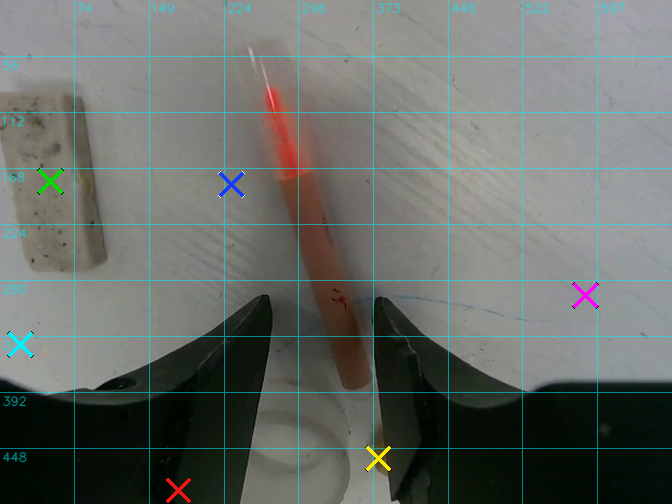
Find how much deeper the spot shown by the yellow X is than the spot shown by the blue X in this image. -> approx. 26 mm
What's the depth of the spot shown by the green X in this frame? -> approx. 129 mm
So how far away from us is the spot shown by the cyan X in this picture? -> approx. 154 mm
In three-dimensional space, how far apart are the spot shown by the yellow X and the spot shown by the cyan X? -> approx. 140 mm
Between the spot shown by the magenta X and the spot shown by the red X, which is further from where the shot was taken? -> the spot shown by the magenta X
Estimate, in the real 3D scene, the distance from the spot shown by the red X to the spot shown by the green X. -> approx. 106 mm
